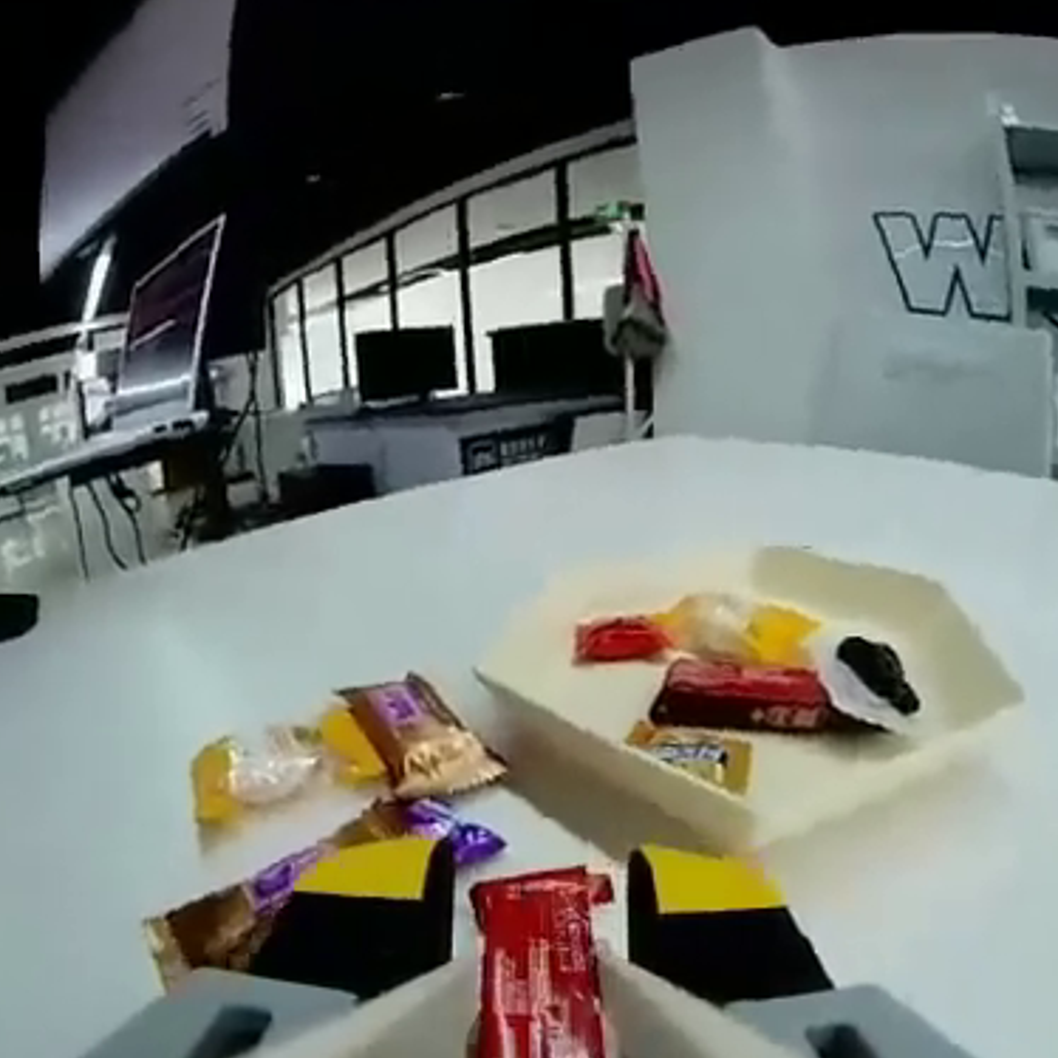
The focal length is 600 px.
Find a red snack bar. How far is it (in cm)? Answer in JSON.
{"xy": [615, 637], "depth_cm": 25.9}
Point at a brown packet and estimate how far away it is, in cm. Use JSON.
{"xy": [431, 756], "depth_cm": 19.4}
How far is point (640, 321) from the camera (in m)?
2.323
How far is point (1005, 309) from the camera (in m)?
1.582
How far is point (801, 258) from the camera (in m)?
2.011
